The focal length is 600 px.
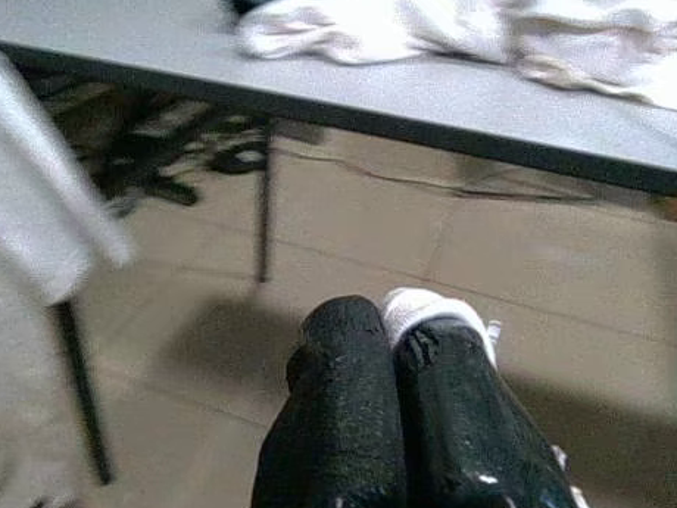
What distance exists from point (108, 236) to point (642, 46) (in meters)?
0.438

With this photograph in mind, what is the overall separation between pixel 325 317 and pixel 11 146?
0.416 metres

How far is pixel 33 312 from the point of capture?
496 mm

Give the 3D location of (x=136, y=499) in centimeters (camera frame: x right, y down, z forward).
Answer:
(-30.4, 37.0, 88.5)

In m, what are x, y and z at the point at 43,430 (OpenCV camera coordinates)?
(-0.278, 0.167, 0.558)

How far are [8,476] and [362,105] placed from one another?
1.436 feet

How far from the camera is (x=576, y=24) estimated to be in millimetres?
467

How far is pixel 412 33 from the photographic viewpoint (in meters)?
0.492

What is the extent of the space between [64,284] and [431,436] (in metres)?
0.482

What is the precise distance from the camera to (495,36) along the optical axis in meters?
0.487

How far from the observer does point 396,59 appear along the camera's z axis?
1.587 ft

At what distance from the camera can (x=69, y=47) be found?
475 mm

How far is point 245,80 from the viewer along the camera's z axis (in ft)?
1.445

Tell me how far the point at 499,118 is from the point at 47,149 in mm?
317

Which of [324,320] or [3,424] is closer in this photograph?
[324,320]

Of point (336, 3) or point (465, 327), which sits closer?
point (465, 327)

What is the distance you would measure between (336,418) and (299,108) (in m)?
0.384

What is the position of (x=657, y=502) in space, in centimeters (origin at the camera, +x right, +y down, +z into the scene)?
(50.2, 39.2, 92.2)

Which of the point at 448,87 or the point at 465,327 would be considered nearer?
the point at 465,327

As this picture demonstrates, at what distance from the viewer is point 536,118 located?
41.1cm

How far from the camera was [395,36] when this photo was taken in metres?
0.486
